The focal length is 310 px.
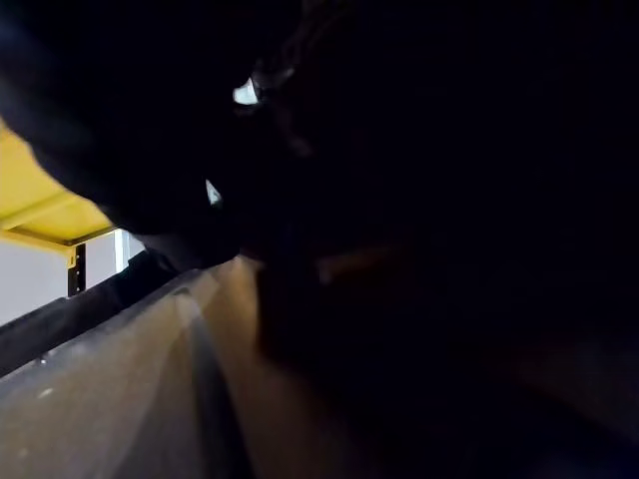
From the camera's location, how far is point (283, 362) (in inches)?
2.90

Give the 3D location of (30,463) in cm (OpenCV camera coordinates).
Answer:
(-6.0, 4.6, 6.8)

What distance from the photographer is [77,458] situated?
0.244ft

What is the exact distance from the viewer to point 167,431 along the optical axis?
7.7cm

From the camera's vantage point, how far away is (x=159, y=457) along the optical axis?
7.3cm

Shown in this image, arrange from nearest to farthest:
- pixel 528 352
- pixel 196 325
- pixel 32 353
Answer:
pixel 528 352 < pixel 196 325 < pixel 32 353

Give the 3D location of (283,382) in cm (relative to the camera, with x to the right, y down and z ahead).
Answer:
(-0.5, 2.9, 7.1)

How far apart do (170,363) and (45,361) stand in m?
0.026

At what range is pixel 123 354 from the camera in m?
0.075

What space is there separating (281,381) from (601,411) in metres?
0.060

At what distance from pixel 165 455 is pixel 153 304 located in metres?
0.037

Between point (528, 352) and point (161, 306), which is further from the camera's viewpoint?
point (161, 306)

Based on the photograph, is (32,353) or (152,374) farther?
(32,353)

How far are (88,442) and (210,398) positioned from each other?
2.7cm

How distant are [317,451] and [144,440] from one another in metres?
0.043

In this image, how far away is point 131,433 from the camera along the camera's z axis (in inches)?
2.98

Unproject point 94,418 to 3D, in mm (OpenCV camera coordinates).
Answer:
(-47, 37, 71)

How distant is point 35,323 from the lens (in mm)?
141

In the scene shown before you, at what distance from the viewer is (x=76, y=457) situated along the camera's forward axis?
75mm

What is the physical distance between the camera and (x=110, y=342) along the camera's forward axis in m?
0.075

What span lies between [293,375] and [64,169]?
58mm

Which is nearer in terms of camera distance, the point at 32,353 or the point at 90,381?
the point at 90,381

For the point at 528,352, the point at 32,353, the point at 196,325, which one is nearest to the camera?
the point at 528,352
